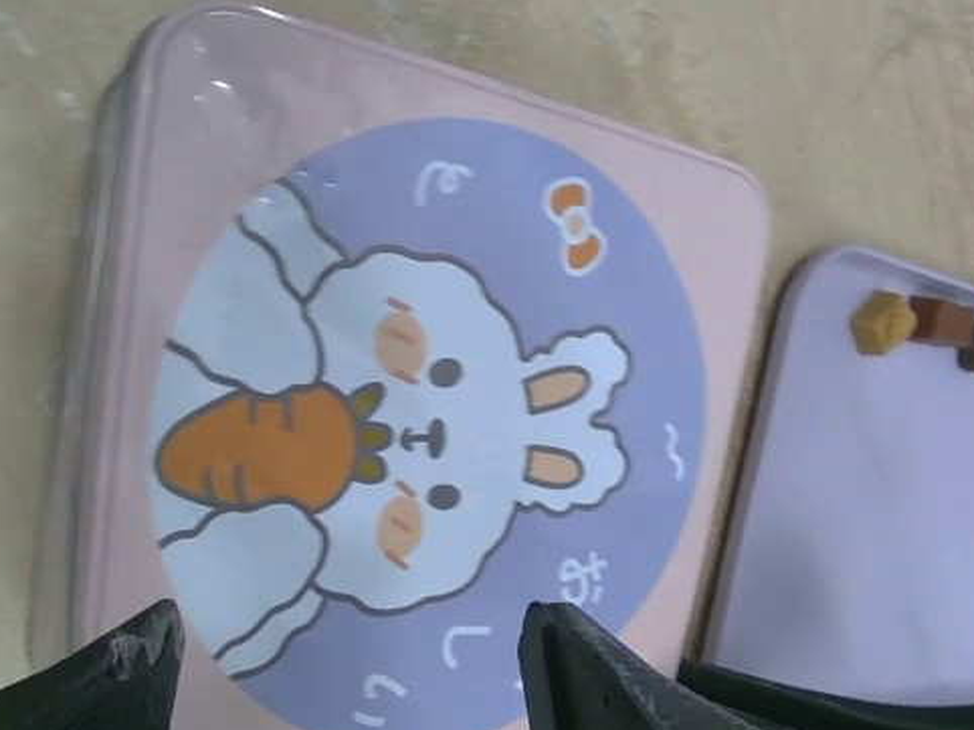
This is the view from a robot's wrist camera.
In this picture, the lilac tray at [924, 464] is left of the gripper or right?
right
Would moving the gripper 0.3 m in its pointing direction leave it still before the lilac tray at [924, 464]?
no
